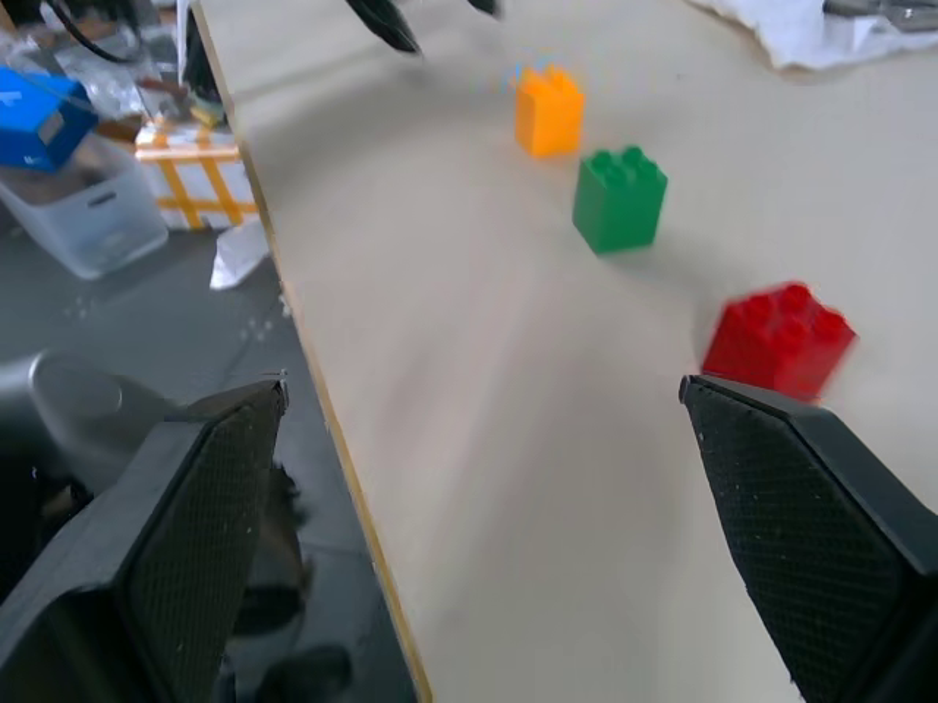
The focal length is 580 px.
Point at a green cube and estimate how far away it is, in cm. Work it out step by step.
Location: (620, 186)
Endpoints: (619, 154), (619, 249)
Size in the image = 249 - 154 = 95 px
Physical size ~ 4.5 cm
Depth = focal length * physical size / size in the image = 580 * 4.5 / 95 = 27.5 cm
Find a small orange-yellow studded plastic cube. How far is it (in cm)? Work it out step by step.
Location: (548, 98)
Endpoints: (549, 66), (549, 155)
Size in the image = 155 - 66 = 89 px
Physical size ~ 5.1 cm
Depth = focal length * physical size / size in the image = 580 * 5.1 / 89 = 33.2 cm
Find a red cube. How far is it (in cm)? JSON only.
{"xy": [783, 343], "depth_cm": 19.0}
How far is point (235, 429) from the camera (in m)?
0.081
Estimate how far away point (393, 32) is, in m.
0.368
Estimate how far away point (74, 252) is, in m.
1.377
